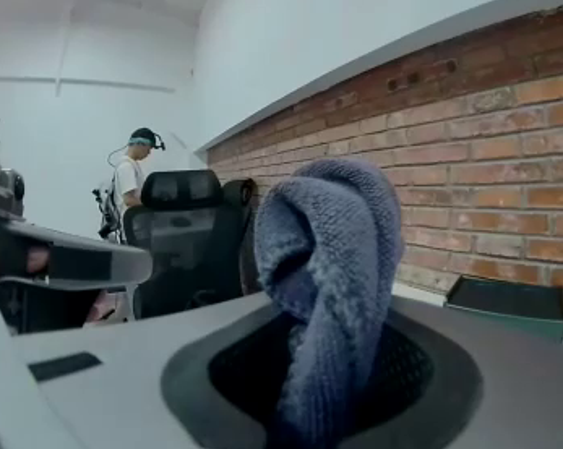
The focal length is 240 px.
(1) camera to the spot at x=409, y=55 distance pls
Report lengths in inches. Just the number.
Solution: 21.2
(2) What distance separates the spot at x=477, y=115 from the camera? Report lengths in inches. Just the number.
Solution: 16.8
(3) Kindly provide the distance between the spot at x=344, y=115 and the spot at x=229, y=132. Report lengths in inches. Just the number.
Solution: 40.4
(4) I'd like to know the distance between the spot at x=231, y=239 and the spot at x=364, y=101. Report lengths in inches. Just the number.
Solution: 32.7
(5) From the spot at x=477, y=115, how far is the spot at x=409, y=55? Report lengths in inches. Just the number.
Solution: 11.2
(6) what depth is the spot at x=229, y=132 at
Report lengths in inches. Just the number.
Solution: 63.7
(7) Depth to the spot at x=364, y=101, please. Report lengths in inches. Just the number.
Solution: 28.6
